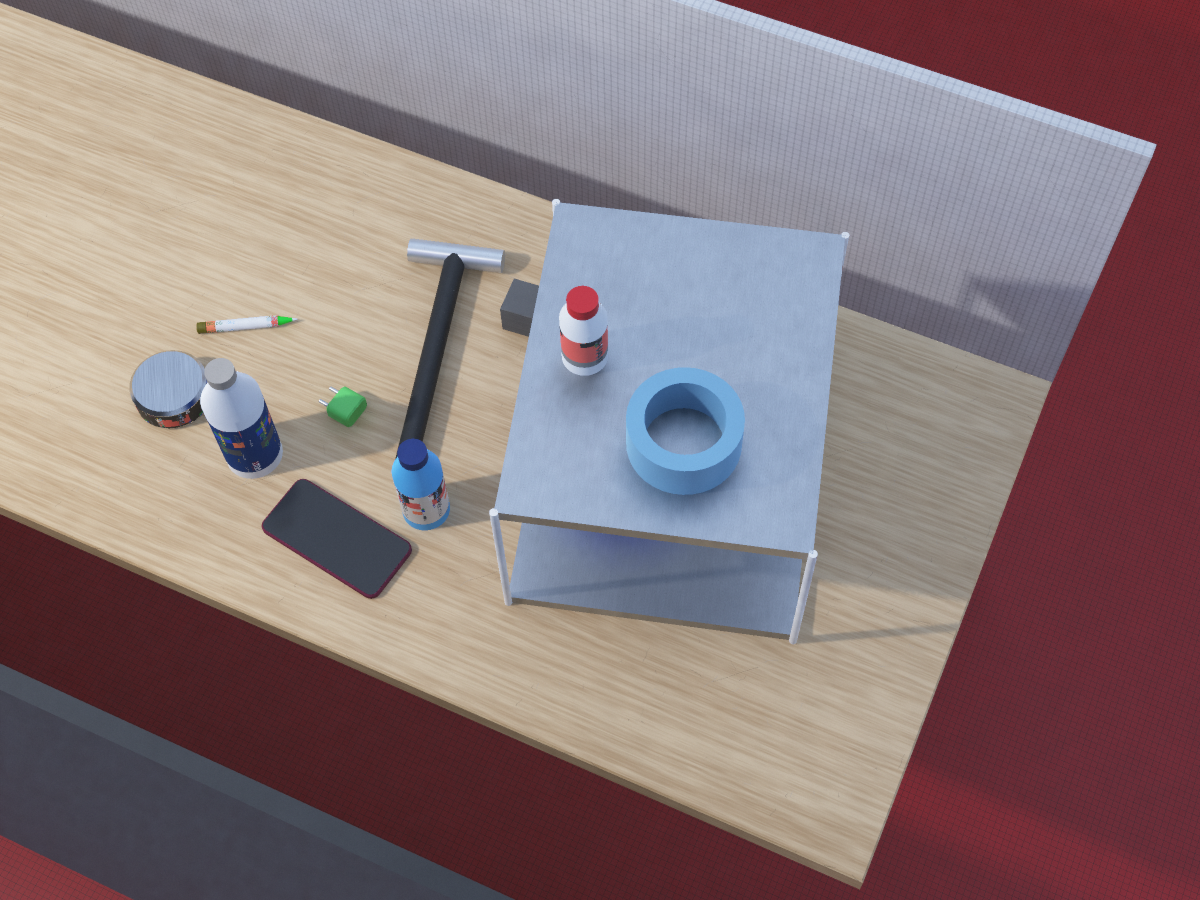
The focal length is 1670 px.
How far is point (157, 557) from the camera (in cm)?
177.6
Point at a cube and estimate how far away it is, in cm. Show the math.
Pixel: (519, 307)
Edges: (512, 331), (522, 281)
Apparent size = √((522 - 512)² + (331 - 281)²) = 51 px
Actual size ≈ 5.7 cm
Depth = focal length × actual size / apparent size = 1670 × 5.7 / 51 = 186.6 cm
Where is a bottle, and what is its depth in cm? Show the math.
Pixel: (583, 332)
Edges: (560, 331), (607, 331)
Apparent size = 607 - 560 = 47 px
Actual size ≈ 4.4 cm
Depth = focal length × actual size / apparent size = 1670 × 4.4 / 47 = 156.3 cm
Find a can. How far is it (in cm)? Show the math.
Pixel: (168, 389)
Edges: (162, 427), (172, 350)
Apparent size = √((172 - 162)² + (427 - 350)²) = 78 px
Actual size ≈ 8.9 cm
Depth = focal length × actual size / apparent size = 1670 × 8.9 / 78 = 190.6 cm
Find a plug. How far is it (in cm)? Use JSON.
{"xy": [345, 406], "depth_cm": 183.1}
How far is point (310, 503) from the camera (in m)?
1.794
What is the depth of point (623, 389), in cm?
161.5
